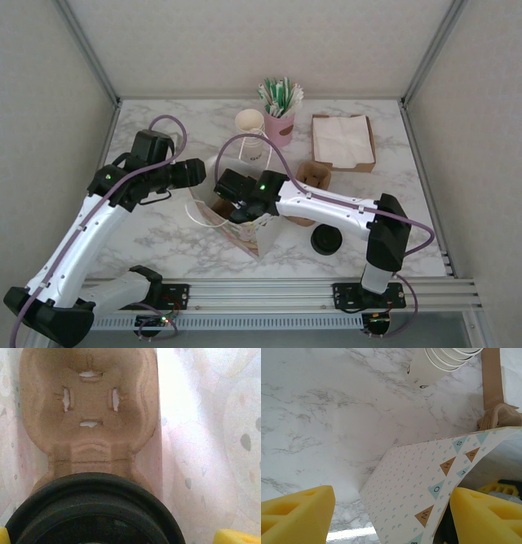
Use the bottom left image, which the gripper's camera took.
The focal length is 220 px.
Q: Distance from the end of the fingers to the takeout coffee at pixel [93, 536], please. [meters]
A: 0.008 meters
